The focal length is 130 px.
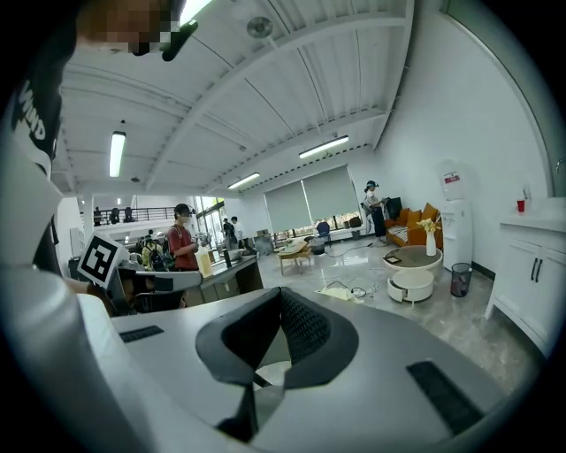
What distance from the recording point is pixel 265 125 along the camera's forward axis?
213.1 cm

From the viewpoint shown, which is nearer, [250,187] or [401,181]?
[401,181]

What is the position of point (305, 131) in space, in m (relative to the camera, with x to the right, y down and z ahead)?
(0.482, -2.010, 2.507)

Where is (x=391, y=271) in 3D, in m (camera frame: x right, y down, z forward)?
(1.567, 0.664, 1.576)

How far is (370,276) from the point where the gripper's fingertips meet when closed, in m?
2.107

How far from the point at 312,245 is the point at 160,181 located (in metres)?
4.498

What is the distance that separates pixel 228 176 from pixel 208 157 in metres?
0.971

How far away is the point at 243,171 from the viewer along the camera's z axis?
3327 mm

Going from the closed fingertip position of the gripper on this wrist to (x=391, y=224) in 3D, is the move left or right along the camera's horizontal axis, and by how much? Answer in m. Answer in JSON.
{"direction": "right", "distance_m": 2.581}

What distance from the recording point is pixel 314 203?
456.8 cm

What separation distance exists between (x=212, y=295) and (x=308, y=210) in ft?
13.077

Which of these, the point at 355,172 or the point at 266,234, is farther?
the point at 266,234

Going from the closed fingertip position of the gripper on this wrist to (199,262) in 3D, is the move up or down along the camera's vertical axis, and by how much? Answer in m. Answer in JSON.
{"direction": "down", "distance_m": 0.250}

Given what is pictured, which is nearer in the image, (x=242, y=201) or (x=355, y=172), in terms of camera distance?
(x=355, y=172)

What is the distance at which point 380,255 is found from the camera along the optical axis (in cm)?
220.1

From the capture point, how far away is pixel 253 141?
8.247 ft

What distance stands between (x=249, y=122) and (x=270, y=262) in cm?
338.8

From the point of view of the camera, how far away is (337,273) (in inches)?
82.11

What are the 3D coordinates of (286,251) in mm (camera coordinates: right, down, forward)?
(63, 532, 2666)

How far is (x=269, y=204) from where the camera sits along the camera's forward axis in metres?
5.088

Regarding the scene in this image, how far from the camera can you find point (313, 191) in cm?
452.8

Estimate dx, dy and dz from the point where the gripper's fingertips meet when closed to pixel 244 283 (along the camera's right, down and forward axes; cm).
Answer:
(-50.2, 71.9, 155.3)

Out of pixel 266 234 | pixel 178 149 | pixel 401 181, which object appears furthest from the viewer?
pixel 266 234

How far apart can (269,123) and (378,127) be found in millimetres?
2623

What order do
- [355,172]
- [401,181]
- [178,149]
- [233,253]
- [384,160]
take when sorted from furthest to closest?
1. [355,172]
2. [384,160]
3. [401,181]
4. [178,149]
5. [233,253]

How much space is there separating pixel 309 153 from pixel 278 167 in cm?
158.2

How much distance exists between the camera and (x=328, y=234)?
3.995 m
